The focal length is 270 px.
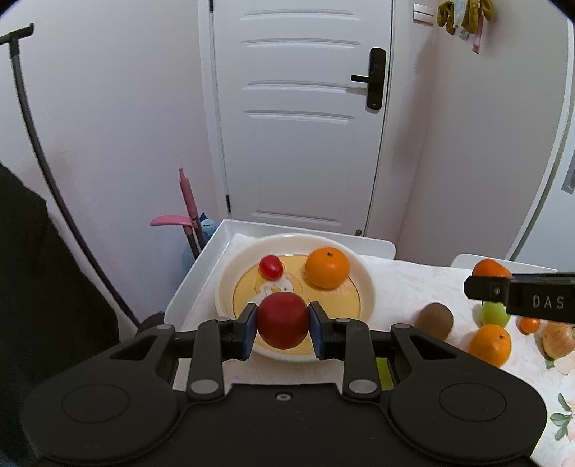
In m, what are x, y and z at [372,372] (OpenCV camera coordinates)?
(0.025, 0.034, 0.066)

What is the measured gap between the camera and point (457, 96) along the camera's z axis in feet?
2.036

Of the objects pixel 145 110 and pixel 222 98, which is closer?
pixel 145 110

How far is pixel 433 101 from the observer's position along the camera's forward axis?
846mm

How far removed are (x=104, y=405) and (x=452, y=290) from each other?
1.395 ft

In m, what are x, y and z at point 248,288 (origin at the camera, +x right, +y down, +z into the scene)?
(-0.047, 0.051, 0.349)

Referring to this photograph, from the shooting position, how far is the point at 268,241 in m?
0.384

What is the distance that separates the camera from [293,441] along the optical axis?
0.044 m

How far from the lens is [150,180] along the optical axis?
858mm

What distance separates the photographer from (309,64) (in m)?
0.913

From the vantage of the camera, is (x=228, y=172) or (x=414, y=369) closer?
(x=414, y=369)

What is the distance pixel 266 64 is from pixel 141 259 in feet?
3.064

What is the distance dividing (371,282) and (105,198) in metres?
0.738

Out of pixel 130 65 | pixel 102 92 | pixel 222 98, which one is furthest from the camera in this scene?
pixel 222 98

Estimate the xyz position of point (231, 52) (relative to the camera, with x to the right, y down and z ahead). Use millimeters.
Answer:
(-228, -853, 924)

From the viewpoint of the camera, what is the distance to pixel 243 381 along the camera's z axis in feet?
0.846

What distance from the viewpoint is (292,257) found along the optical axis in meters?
0.393

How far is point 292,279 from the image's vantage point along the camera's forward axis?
363mm

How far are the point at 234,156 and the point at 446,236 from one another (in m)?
1.013

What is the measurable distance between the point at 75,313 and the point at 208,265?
0.356 meters

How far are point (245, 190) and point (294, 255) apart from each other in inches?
41.88

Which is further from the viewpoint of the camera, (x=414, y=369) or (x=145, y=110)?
(x=145, y=110)

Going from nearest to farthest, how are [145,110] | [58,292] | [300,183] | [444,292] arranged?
[444,292] → [58,292] → [145,110] → [300,183]
